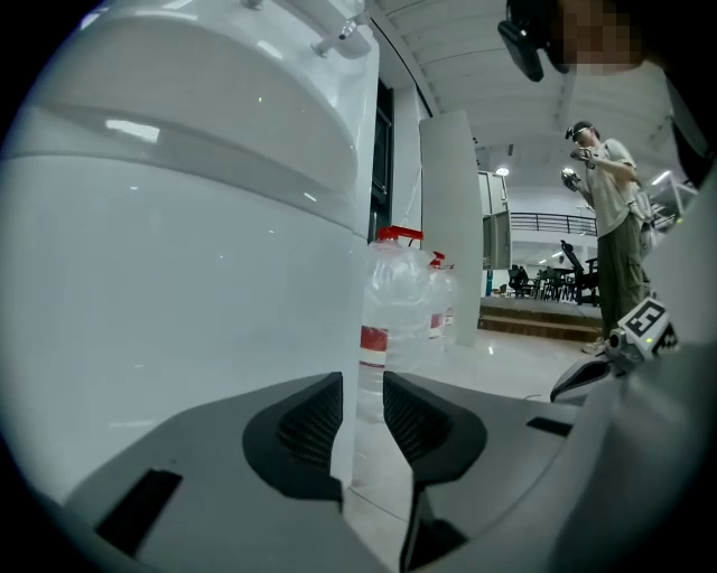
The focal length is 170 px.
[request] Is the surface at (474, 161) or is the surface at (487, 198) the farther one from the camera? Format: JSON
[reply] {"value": "surface at (487, 198)"}
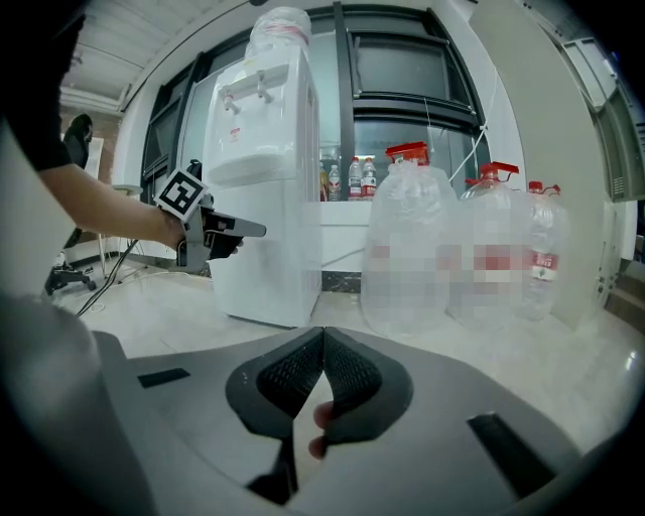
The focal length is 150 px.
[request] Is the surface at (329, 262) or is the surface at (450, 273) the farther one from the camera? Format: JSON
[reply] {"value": "surface at (329, 262)"}
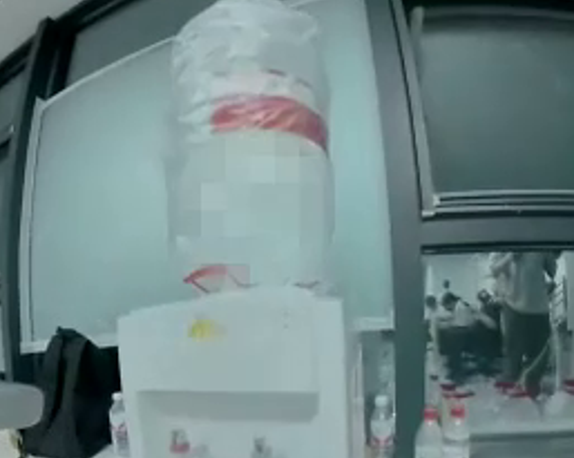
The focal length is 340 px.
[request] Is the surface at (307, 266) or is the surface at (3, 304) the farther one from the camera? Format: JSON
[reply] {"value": "surface at (3, 304)"}
